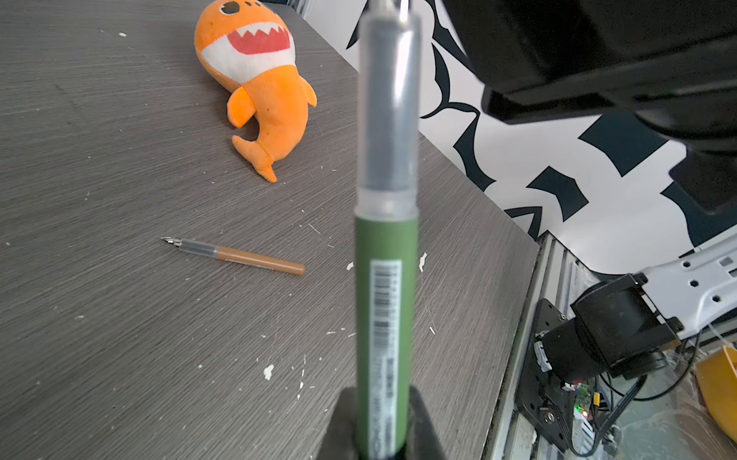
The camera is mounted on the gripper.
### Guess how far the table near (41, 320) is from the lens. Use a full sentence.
Along the camera's viewing axis, the table near (41, 320) is 22.3 cm out.

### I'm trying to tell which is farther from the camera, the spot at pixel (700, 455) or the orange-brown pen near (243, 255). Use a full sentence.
Between the orange-brown pen near (243, 255) and the spot at pixel (700, 455), the one that lies farther from the camera is the spot at pixel (700, 455).

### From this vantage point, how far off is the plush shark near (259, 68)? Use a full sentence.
As far as I can tell, the plush shark near (259, 68) is 39.2 cm from the camera.

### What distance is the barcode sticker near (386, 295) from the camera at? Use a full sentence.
From where the picture was taken, the barcode sticker near (386, 295) is about 6.0 cm away.

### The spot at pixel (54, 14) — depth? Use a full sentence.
The z-distance from the camera to the spot at pixel (54, 14) is 37.7 cm.

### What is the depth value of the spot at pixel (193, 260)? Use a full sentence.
The range from the camera to the spot at pixel (193, 260) is 29.2 cm.

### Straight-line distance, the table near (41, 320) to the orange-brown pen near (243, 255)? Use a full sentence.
The orange-brown pen near (243, 255) lies at a distance from the table near (41, 320) of about 13.3 cm.

